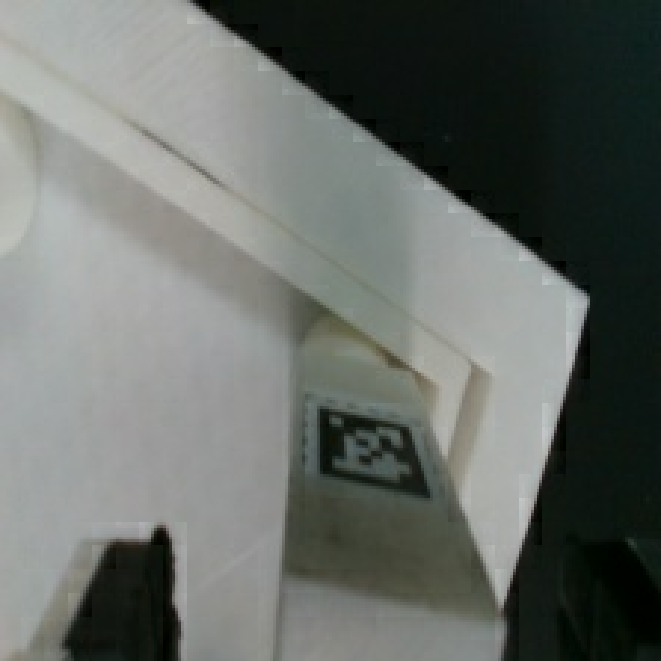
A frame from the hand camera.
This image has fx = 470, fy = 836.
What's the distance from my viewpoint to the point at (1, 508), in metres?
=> 0.153 metres.
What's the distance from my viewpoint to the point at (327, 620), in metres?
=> 0.064 metres.
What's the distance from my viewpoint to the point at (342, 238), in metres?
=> 0.120 metres.
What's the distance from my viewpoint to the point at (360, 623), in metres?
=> 0.064 metres.
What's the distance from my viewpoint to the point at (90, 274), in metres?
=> 0.145 metres.
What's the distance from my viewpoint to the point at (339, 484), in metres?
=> 0.082 metres.
